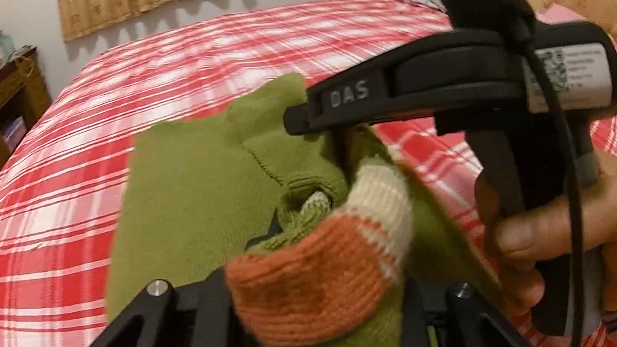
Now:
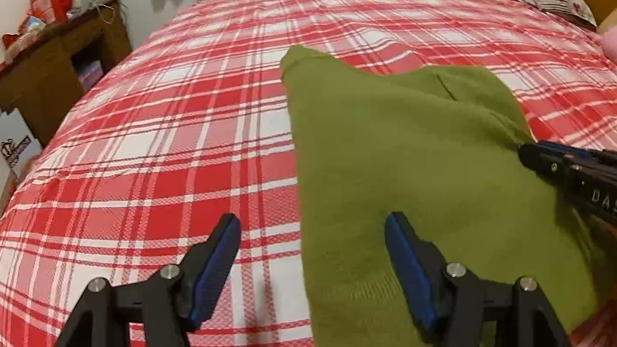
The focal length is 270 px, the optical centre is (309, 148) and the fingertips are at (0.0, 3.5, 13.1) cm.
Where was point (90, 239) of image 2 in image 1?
[22, 309]
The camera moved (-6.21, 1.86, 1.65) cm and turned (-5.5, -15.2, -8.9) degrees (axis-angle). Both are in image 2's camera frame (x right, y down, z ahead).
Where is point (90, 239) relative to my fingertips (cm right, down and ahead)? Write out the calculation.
In image 1: (22, 309)
Lens distortion: too large to triangulate
Depth ≈ 16.5 cm
Right of the camera ≈ -18.9 cm
Down from the camera ≈ 7.8 cm
From the fingertips = (right, down, depth) − fingertips = (-18.9, 7.8, 16.5) − (0.0, 3.5, 13.1) = (-18.9, 4.3, 3.4) cm
Is that point where the fingertips would close? no
